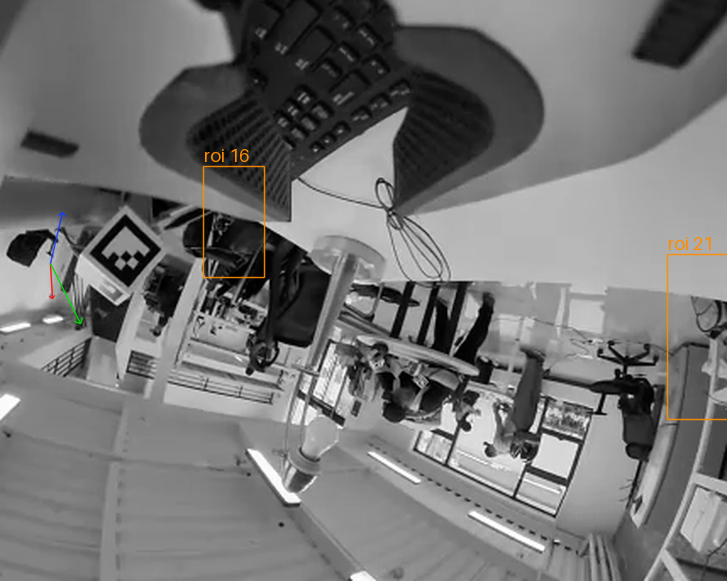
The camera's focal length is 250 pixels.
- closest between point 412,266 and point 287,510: Point 412,266.
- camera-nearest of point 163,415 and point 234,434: Point 163,415.
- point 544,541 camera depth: 2.54 metres.
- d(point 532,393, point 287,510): 3.53 metres.
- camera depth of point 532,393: 2.96 metres.
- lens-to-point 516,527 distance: 2.96 metres.
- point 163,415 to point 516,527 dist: 6.44 metres.
